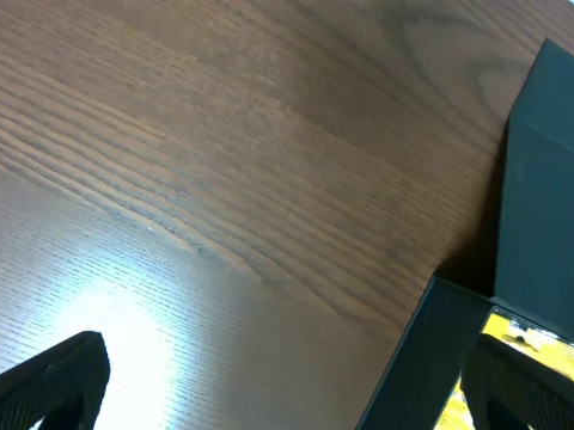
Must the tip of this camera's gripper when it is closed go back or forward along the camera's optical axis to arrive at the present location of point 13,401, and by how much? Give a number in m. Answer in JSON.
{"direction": "back", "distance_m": 0.031}

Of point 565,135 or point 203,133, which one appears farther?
point 565,135

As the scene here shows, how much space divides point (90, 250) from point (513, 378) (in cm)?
31.2

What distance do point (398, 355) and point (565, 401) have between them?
1.033 feet

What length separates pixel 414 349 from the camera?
1.117ft

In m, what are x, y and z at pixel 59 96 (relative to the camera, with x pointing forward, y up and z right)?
(0.298, 0.093, -0.177)

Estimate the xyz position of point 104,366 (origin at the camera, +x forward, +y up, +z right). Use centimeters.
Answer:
(9.6, -3.8, -4.6)

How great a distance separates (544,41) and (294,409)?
16.20 inches

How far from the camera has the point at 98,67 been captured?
0.988 feet

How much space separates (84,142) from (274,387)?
26.3 cm

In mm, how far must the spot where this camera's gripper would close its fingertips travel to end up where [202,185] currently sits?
244

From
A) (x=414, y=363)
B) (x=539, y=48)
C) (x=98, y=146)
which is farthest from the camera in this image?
(x=539, y=48)

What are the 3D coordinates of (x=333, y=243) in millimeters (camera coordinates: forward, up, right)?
(344, -25, 41)

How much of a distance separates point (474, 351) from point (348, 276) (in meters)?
0.258

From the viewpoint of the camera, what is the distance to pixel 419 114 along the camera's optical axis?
0.346 m

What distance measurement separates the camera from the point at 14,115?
0.294m

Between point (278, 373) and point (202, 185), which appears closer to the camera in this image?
point (202, 185)

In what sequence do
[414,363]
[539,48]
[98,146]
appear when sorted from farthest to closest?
[539,48] → [414,363] → [98,146]

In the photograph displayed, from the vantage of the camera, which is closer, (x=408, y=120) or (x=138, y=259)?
(x=138, y=259)

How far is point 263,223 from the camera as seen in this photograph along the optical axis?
333 mm

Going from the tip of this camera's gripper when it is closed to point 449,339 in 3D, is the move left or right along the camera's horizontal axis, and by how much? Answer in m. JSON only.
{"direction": "right", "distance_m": 0.131}

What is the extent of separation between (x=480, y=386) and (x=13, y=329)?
34.8 centimetres

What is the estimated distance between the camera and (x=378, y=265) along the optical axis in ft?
1.156

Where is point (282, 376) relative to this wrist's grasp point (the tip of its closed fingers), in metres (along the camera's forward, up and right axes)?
(0.252, -0.112, -0.002)

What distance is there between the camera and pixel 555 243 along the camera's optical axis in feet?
1.065

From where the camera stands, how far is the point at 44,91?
29.6 cm

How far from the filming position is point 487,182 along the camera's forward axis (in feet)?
1.189
